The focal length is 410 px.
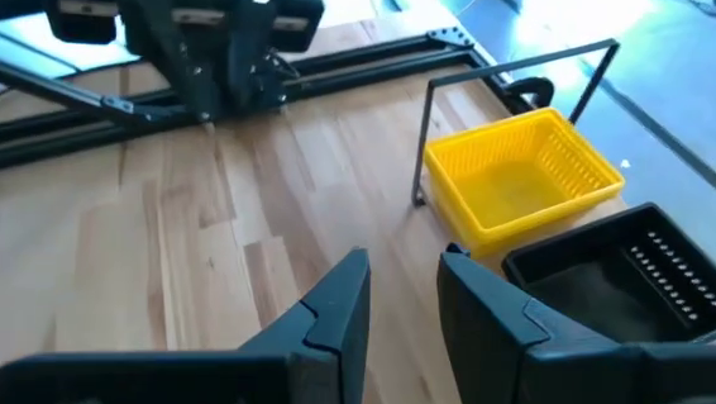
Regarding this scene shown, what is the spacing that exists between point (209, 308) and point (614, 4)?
10.047 feet

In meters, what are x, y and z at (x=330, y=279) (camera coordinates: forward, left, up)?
(0.084, 0.005, -0.016)

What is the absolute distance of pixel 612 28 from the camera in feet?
7.69

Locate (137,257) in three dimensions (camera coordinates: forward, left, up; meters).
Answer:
(0.456, 0.243, -0.061)

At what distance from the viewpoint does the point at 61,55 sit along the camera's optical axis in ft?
2.22

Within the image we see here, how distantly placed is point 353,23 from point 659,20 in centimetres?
259.5

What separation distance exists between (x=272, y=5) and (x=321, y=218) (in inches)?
9.62

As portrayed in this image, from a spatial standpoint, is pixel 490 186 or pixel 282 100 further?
pixel 282 100

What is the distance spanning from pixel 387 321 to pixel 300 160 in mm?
242

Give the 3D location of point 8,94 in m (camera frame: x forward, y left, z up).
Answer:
(0.617, 0.524, 0.161)

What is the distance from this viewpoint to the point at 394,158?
1.790 feet

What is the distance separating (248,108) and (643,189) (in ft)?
5.43

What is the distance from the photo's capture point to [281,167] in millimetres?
536

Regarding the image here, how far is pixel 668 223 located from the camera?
1.215 feet

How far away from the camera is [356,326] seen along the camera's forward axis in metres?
0.07

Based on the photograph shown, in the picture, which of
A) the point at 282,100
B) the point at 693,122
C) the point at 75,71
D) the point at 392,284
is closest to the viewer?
the point at 392,284

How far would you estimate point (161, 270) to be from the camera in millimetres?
447

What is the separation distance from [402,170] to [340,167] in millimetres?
81

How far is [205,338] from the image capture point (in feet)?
1.32

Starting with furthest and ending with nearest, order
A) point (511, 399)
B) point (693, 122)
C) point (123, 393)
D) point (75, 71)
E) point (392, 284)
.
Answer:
point (693, 122) → point (75, 71) → point (392, 284) → point (511, 399) → point (123, 393)

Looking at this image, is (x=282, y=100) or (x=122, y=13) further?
(x=282, y=100)

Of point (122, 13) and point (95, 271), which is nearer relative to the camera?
point (122, 13)

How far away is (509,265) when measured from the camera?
0.37 m
